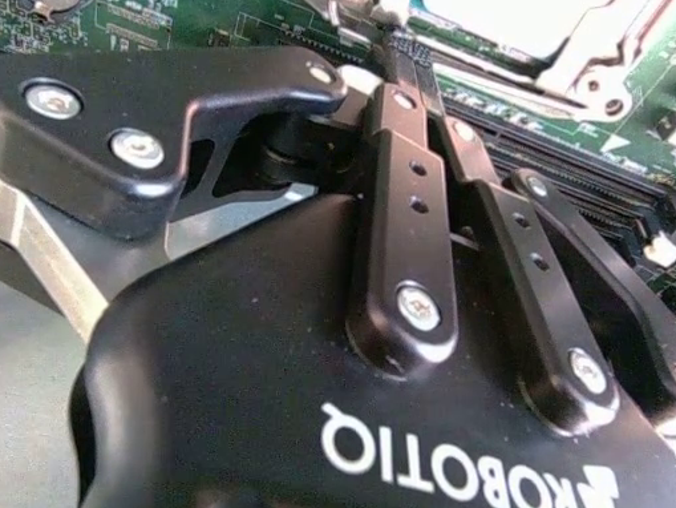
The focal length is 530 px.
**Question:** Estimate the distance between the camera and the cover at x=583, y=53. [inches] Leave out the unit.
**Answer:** 5.3

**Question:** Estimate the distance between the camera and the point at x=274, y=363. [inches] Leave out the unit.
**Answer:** 2.2

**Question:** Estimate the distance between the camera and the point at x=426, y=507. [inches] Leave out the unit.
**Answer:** 2.0

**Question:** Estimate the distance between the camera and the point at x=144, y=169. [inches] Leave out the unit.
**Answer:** 2.7

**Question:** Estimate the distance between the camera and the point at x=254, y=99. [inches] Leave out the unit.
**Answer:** 3.6

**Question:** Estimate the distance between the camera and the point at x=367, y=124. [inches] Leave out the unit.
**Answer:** 4.1

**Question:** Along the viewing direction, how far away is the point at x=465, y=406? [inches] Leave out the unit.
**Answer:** 2.5

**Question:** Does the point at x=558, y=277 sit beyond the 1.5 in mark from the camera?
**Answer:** Yes.

